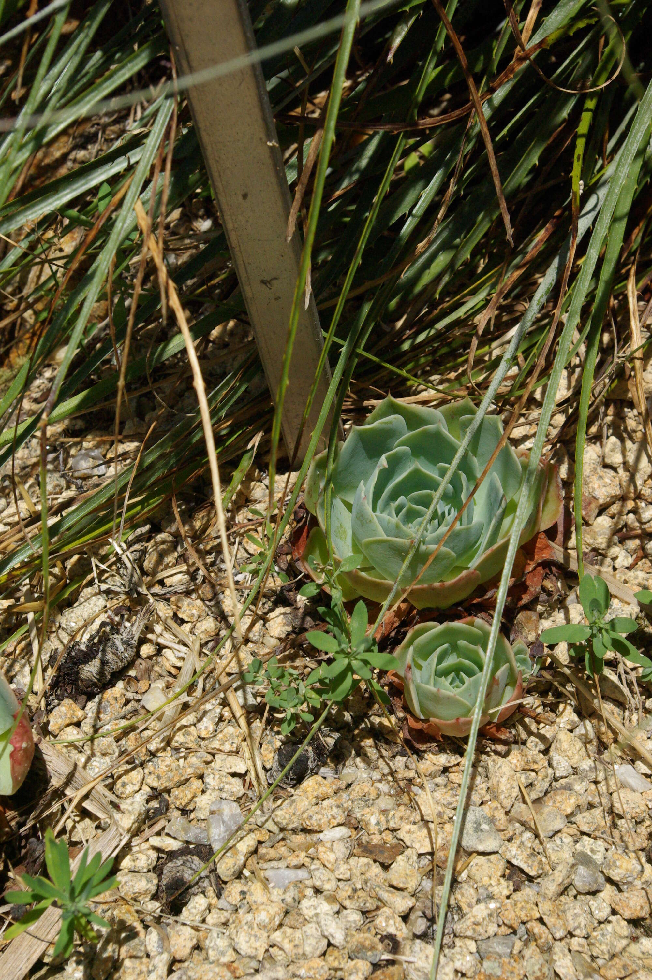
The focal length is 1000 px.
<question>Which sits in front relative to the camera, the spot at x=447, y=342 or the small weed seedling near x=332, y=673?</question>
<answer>the small weed seedling near x=332, y=673</answer>
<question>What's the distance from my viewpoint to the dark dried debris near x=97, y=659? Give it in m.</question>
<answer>0.551 meters</answer>
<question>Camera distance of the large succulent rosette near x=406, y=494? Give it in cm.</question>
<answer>53.5 centimeters</answer>
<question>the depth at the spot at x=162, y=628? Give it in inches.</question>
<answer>22.4 inches</answer>
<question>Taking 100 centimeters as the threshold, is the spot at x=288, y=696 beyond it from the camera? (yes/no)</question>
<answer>no</answer>
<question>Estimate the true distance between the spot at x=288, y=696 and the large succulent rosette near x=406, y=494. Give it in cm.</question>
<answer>12.4 centimeters</answer>
